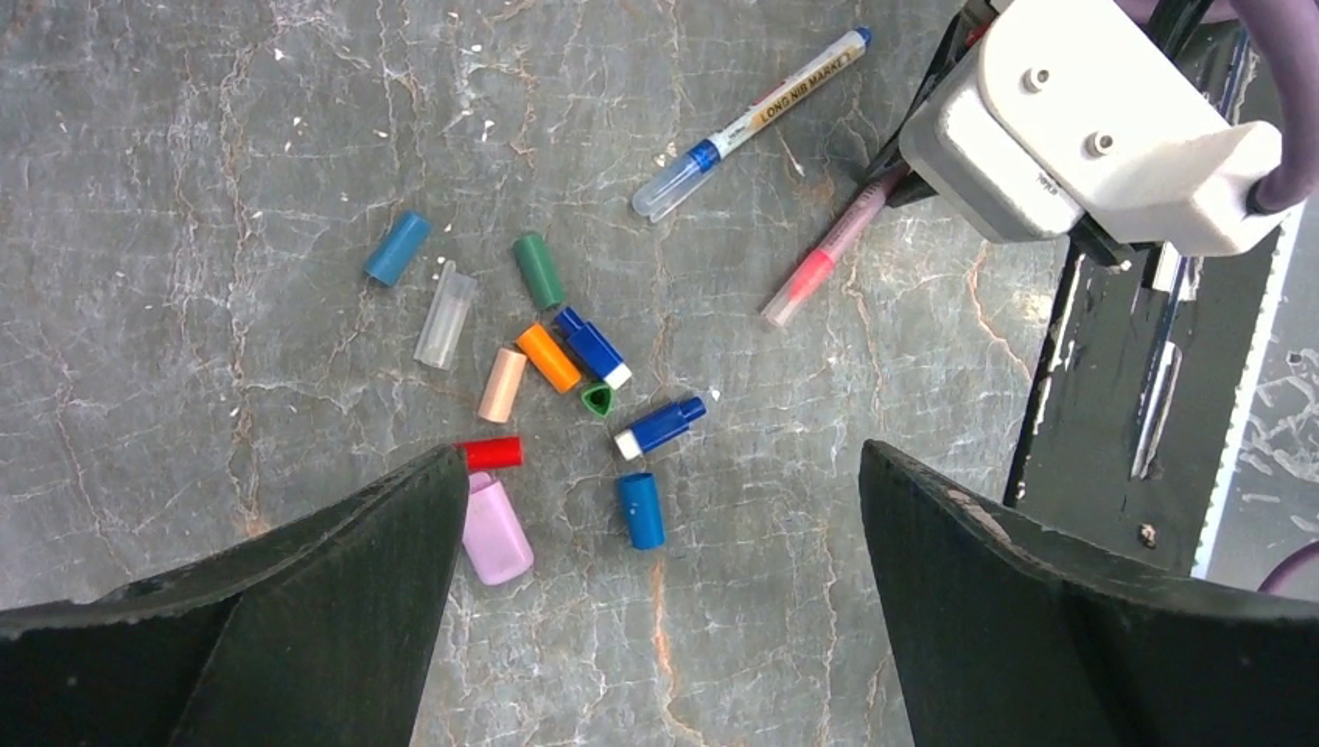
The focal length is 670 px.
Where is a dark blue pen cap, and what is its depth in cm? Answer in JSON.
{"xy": [400, 245], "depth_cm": 26.9}
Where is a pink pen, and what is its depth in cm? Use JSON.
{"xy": [812, 271], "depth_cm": 30.4}
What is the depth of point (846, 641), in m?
0.326
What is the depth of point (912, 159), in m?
0.164
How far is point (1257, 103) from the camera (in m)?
0.350
